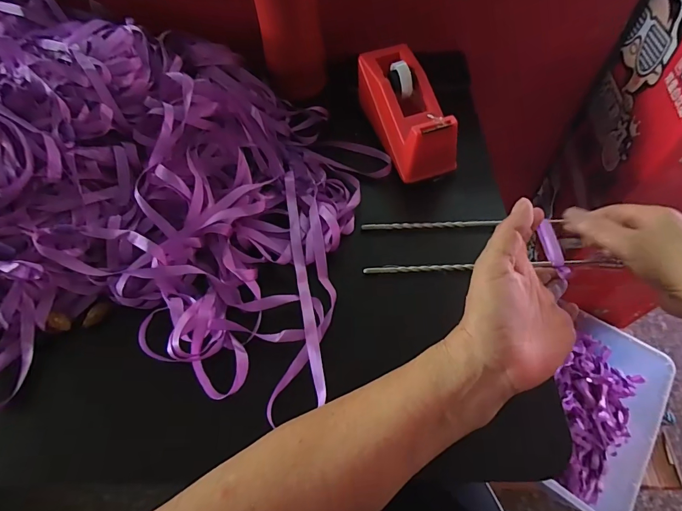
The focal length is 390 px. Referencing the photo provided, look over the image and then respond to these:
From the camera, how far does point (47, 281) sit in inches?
13.24

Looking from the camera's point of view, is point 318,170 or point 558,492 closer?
point 318,170

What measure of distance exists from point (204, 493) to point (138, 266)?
0.194 m

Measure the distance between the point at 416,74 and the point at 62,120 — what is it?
347 mm

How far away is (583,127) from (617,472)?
0.548 metres

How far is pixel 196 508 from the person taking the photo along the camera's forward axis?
8.65 inches

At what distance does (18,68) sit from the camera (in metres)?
0.360

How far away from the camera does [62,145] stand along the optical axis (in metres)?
0.352

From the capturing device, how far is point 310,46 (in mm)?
454

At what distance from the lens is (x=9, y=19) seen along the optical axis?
0.447 meters

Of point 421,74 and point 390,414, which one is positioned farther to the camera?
point 421,74

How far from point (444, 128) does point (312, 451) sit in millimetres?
298

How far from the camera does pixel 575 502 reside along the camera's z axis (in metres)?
0.551

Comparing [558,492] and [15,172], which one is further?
[558,492]

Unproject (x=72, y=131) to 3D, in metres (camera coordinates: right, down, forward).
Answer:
(-0.250, -0.115, 0.363)

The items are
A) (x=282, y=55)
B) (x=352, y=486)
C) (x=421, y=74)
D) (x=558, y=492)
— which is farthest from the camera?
(x=558, y=492)

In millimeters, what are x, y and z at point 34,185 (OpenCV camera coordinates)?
(-269, -61, 343)

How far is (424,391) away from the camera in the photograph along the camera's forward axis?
0.790ft

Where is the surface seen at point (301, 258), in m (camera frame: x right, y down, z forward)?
(-0.036, 0.002, 0.360)

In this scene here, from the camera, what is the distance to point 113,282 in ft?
1.138

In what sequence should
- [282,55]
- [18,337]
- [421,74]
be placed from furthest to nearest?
1. [282,55]
2. [421,74]
3. [18,337]

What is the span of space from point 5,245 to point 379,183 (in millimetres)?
355

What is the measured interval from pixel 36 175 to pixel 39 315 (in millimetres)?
123
